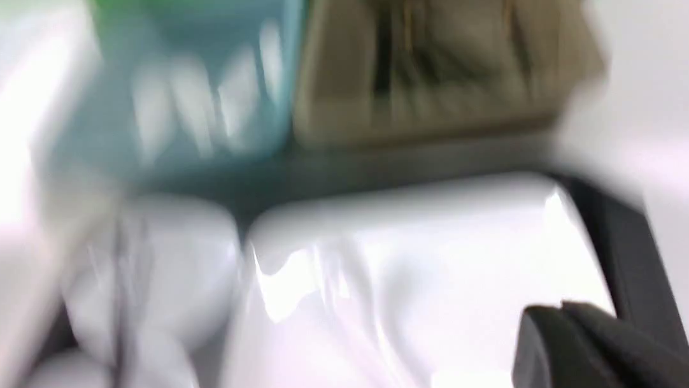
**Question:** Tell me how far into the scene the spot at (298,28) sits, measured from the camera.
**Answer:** Estimated at 0.507 metres.

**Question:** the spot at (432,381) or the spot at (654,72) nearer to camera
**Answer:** The spot at (432,381) sits closer.

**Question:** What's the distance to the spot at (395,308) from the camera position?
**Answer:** It's 0.389 metres away.

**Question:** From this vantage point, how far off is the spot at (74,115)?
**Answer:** 0.550 metres, roughly.

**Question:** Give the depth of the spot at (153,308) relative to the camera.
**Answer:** I'd estimate 0.435 metres.

